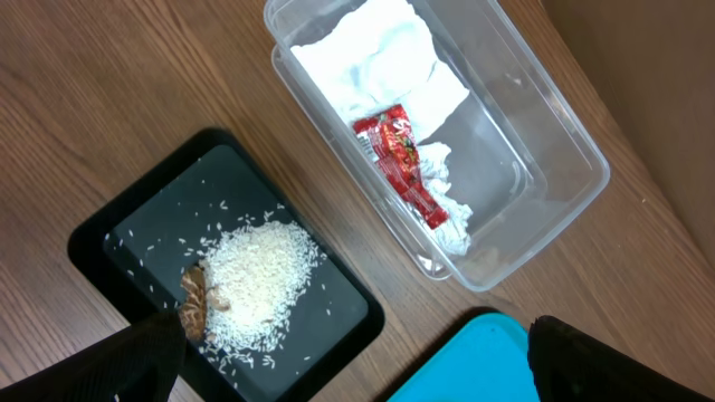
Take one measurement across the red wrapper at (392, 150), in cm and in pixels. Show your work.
Actual size ≈ 11.2 cm
Edges: (377, 115), (419, 214)
Size in pixels = √((419 - 377)² + (214 - 115)²) = 108 px
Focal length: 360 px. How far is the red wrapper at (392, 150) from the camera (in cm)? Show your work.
Distance from the camera = focal length × actual size / size in pixels = 360 × 11.2 / 108 = 37.3 cm
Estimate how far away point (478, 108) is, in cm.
43.4
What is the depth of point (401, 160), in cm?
38.2
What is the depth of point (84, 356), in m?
0.07
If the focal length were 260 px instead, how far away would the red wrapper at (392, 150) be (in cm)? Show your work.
Distance from the camera = focal length × actual size / size in pixels = 260 × 11.2 / 108 = 27.0 cm
